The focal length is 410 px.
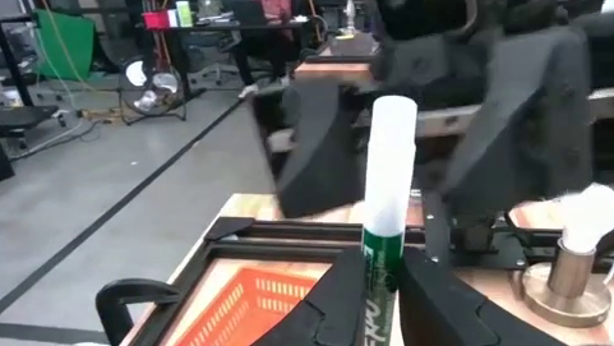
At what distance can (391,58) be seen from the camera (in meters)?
0.187

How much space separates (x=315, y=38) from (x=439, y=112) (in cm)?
368.3

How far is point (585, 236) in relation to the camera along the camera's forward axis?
1.314 ft

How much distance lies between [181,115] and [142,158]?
36.68 inches

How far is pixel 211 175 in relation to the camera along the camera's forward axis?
292.9 centimetres

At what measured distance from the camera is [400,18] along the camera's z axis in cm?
18.3

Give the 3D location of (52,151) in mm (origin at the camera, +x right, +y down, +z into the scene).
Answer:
(-2078, -171, 3605)

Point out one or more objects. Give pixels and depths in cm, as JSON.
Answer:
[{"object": "marker", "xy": [384, 206], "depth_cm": 9.0}]

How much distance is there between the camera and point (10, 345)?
5.458 ft

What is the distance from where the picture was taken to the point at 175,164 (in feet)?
10.348

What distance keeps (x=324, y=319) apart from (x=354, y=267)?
25 millimetres

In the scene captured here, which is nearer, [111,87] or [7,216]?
[7,216]

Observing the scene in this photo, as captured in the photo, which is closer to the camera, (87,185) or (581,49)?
(581,49)

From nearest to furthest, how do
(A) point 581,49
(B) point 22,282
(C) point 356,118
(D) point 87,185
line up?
(A) point 581,49, (C) point 356,118, (B) point 22,282, (D) point 87,185

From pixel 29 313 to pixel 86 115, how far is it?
108.56 inches

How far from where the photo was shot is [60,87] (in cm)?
447.2

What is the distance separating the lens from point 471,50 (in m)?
0.171

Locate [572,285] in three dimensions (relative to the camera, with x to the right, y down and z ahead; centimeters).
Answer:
(29.8, 12.6, 42.9)
